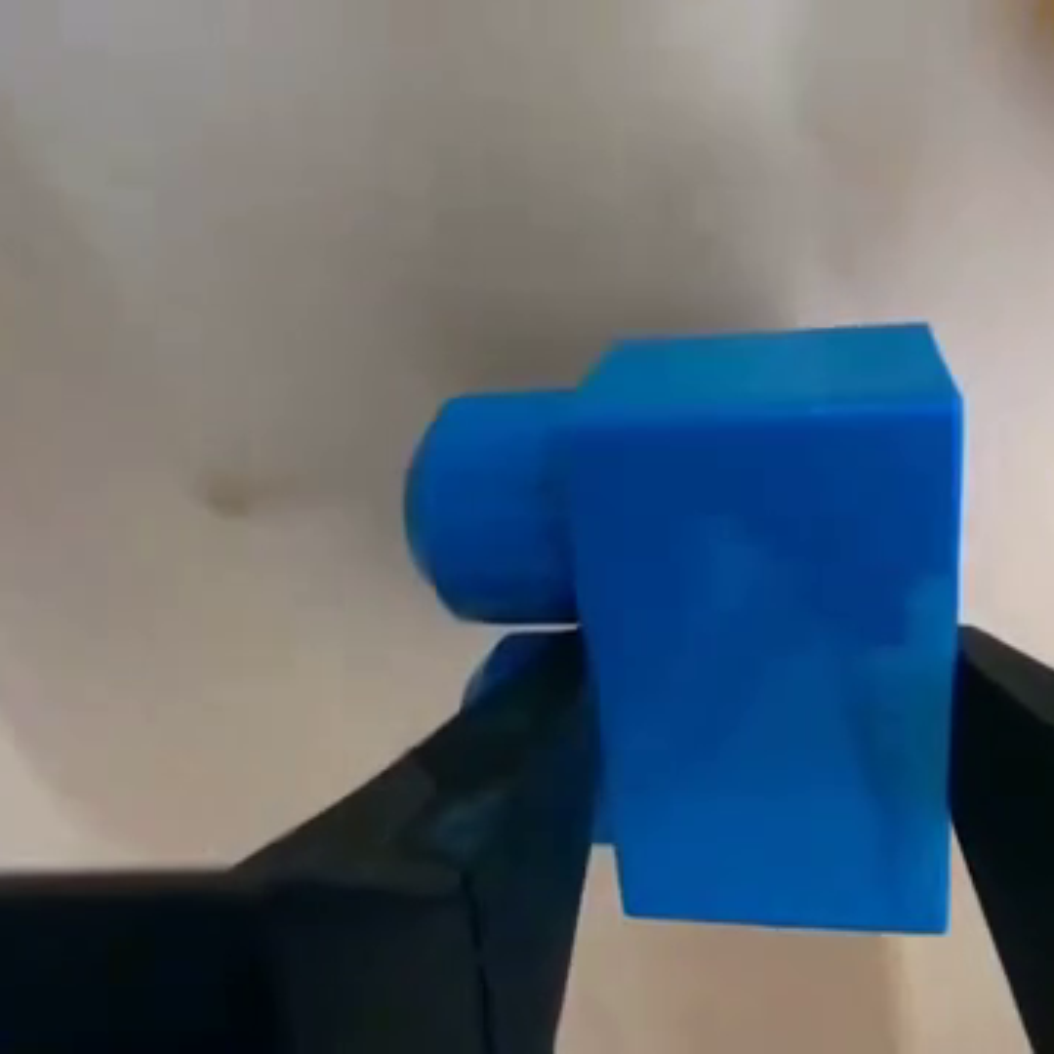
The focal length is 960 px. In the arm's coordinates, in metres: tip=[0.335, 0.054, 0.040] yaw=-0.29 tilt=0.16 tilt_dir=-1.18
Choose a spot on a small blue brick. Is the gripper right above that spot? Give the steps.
Small blue brick: pixel (762, 613)
Spot straight below the gripper: (759, 690)
Error right in the picture ≈ -0.003 m
Error up in the picture ≈ 0.018 m
Picture right, in the arm's axes = (cos(yaw), sin(yaw)) = (cos(-0.29), sin(-0.29)) = (0.958, -0.286)
Picture up, in the arm's axes = (-sin(yaw), cos(yaw)) = (0.286, 0.958)
Move = error right · picture right + error up · picture up = -0.003 · (0.958, -0.286) + 0.018 · (0.286, 0.958) = (0.002, 0.018) m
Target = tip + move = (0.335, 0.054) + (0.002, 0.018) = (0.337, 0.072) m
Distance to move = √(0.002² + 0.018²) = 0.018 m
Lined up (within 0.02 m)? 0.018 < 0.02, so yes
